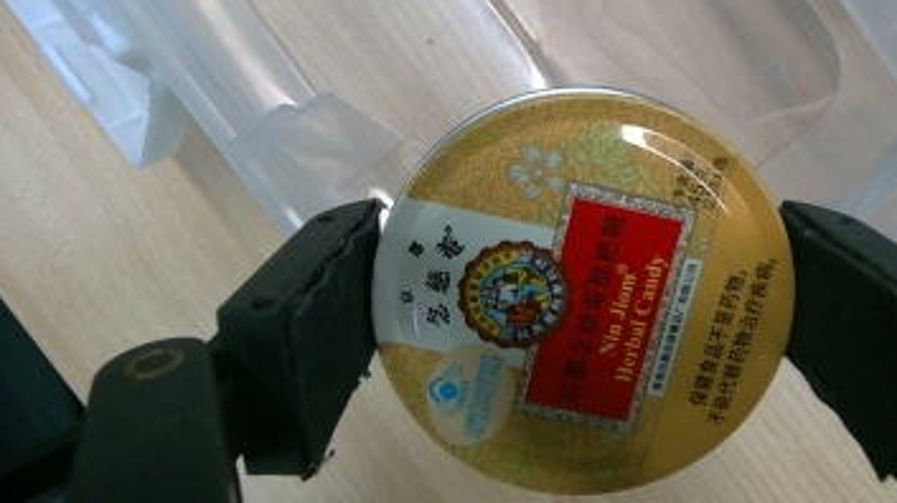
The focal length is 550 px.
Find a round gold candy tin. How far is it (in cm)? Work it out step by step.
Location: (578, 288)
Endpoints: (374, 290), (791, 290)
Size in pixels = 791 - 374 = 417 px
Physical size ≈ 6.5 cm
Distance = focal length * physical size / size in pixels = 550 * 6.5 / 417 = 8.6 cm
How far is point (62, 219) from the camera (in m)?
0.206
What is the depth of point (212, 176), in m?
0.208
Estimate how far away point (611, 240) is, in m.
0.084
